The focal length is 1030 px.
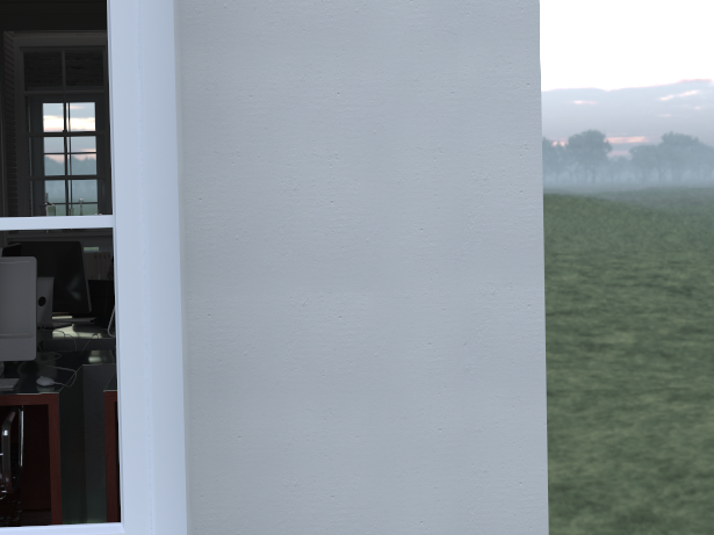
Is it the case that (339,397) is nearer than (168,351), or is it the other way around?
(168,351)

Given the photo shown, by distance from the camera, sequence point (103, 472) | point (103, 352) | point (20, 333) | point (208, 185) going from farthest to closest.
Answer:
1. point (103, 352)
2. point (103, 472)
3. point (20, 333)
4. point (208, 185)

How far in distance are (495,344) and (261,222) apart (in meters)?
0.52

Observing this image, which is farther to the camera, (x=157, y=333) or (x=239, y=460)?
(x=239, y=460)

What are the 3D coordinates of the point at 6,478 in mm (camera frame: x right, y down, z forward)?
(-1229, 742, 3572)

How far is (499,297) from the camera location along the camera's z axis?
204 cm

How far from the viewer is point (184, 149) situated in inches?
76.6

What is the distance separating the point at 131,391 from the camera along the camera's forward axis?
185cm

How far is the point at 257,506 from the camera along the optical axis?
201 centimetres

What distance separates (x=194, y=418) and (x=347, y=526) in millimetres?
368

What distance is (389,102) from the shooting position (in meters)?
1.99

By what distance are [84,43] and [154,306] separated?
618 cm

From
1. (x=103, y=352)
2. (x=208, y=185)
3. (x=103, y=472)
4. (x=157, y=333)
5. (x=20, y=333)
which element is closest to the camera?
(x=157, y=333)

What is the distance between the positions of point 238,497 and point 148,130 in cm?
73

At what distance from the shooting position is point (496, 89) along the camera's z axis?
2.01 m

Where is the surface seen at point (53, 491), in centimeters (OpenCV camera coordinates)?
(-112, 83, 378)

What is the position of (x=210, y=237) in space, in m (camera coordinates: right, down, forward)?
(-0.28, -0.06, 1.96)

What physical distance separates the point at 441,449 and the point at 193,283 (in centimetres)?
59

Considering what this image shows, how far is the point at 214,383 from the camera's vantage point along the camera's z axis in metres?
1.98

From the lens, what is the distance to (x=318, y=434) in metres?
2.02

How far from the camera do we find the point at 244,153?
1.96 metres

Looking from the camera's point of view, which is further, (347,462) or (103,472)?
(103,472)

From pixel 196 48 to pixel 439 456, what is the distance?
0.92 metres
